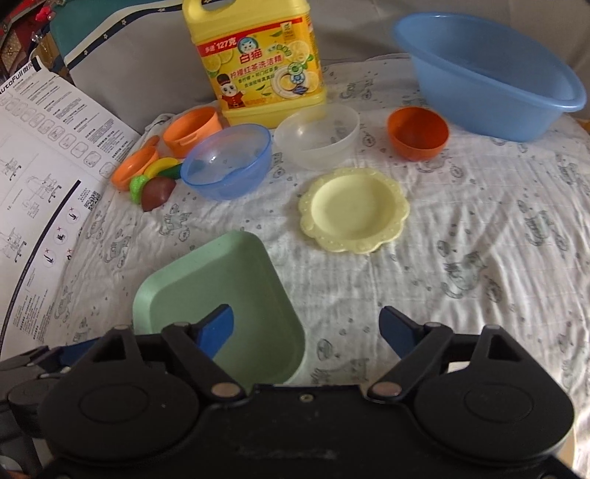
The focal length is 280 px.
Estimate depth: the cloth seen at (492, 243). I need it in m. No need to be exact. approximately 0.19 meters
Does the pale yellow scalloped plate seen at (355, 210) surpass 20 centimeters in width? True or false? false
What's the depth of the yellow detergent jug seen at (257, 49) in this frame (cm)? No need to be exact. approximately 26 centimeters
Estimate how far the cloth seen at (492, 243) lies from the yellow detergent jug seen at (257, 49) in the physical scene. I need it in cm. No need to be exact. approximately 32 centimeters
